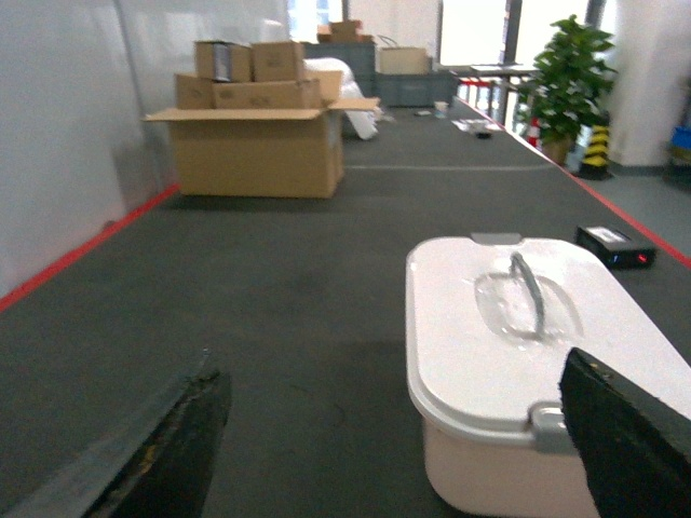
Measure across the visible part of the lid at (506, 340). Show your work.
True size ≈ 23.4 cm
Endpoints: (407, 340), (666, 340)
Apparent size = 666 - 407 = 259 px
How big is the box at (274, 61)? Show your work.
True size ≈ 13.7 cm
Endpoints: (253, 62), (303, 60)
Apparent size = √((303 - 253)² + (62 - 60)²) = 50 px
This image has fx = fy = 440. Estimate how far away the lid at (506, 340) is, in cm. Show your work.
Depth = focal length · true size / apparent size = 440 · 23.4 / 259 = 39.8 cm
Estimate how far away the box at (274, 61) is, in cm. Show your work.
Depth = focal length · true size / apparent size = 440 · 13.7 / 50 = 120.6 cm
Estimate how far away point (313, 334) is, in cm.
67.5
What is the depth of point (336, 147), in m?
1.307
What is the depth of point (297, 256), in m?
0.921
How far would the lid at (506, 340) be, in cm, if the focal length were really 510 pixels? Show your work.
Depth = focal length · true size / apparent size = 510 · 23.4 / 259 = 46.1 cm
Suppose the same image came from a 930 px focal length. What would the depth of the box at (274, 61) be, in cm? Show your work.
Depth = focal length · true size / apparent size = 930 · 13.7 / 50 = 254.8 cm
